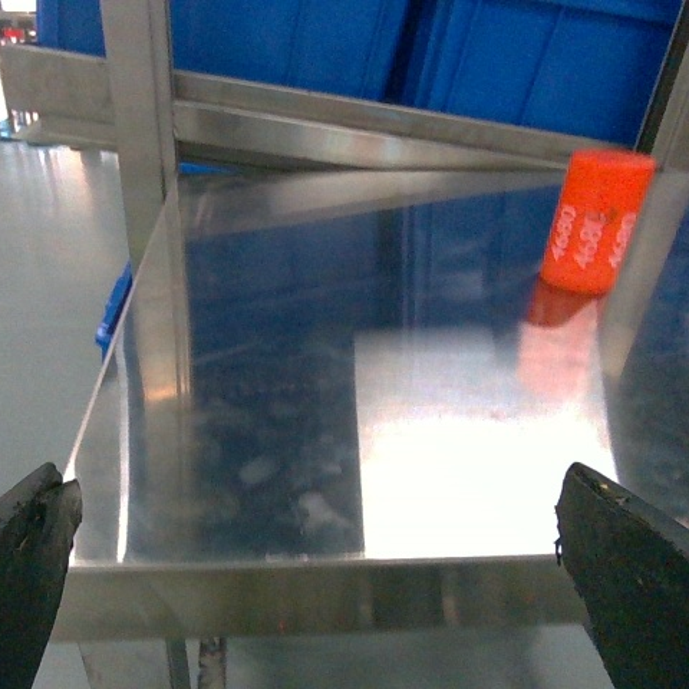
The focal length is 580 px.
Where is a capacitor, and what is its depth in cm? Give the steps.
Position in the image: (593, 223)
Endpoints: (555, 208), (632, 231)
Size in the image = sqrt((632 - 555)^2 + (231 - 208)^2) = 80 px
True size ≈ 4.8 cm
Depth = focal length * true size / size in the image = 580 * 4.8 / 80 = 34.8 cm
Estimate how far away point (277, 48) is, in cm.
73.7
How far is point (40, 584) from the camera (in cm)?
8.7
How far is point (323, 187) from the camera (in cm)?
62.7
